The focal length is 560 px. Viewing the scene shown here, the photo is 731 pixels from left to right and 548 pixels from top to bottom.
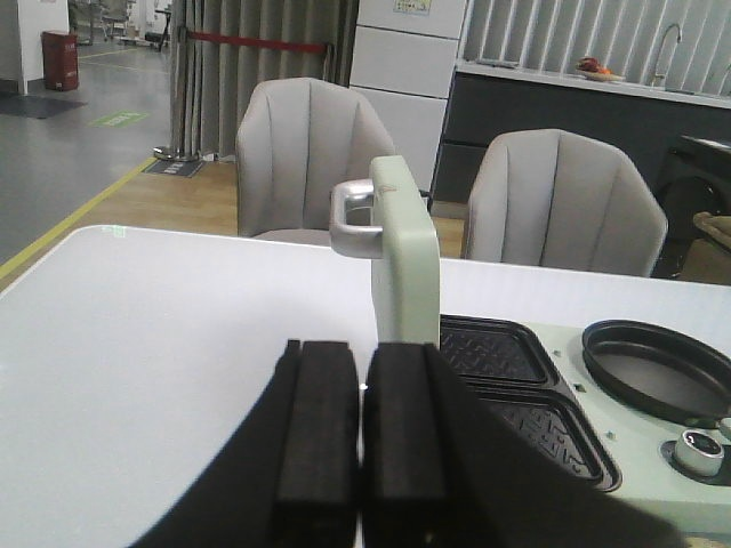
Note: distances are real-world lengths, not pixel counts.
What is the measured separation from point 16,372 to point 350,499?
58.2 cm

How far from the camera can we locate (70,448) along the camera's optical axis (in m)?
0.47

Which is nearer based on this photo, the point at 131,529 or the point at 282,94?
the point at 131,529

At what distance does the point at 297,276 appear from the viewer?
813mm

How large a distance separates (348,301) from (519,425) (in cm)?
32.9

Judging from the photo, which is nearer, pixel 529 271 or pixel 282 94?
pixel 529 271

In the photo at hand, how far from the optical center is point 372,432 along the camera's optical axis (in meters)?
0.09

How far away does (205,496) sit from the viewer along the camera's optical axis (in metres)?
0.07

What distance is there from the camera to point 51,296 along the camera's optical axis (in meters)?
0.68

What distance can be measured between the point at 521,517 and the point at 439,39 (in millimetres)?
3303

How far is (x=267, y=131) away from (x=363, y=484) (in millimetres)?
1639

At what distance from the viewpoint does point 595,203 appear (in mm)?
1410

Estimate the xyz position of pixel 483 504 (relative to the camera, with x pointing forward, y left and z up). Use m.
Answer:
(0.068, -0.014, -0.031)

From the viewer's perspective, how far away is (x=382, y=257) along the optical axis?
0.38 m

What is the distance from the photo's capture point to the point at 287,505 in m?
0.07

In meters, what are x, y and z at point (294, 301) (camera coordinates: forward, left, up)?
(0.742, 0.096, -0.071)

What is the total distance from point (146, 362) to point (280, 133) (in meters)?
1.19

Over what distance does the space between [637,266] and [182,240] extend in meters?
1.05

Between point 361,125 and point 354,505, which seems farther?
point 361,125

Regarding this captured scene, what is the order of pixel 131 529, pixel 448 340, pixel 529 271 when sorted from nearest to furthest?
1. pixel 131 529
2. pixel 448 340
3. pixel 529 271

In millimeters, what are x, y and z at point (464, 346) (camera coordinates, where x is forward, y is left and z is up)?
(593, -103, -104)

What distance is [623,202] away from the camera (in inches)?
54.15

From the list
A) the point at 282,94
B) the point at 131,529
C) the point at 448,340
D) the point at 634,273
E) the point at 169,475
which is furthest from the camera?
the point at 282,94
